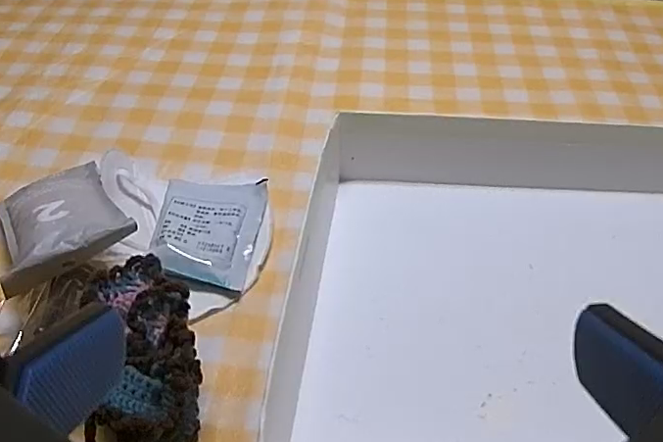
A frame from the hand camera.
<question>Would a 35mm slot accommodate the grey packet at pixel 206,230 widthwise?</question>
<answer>No</answer>
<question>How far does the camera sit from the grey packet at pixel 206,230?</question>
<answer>43.1cm</answer>
